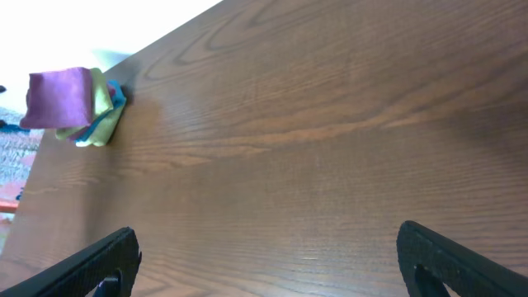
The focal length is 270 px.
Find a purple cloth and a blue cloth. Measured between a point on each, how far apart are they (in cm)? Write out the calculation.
Purple cloth: pixel (59, 91), depth ≈ 57.4 cm
Blue cloth: pixel (118, 98), depth ≈ 63.0 cm
Offset in the image plane ≈ 9.8 cm
Depth offset = 63.0 − 57.4 = 5.6 cm
Distance = √(offset in the image plane² + depth offset²) = √(9.8² + 5.6²) = 11.3 cm
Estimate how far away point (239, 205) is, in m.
0.36
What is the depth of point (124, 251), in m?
0.09
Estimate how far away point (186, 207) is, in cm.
41.4
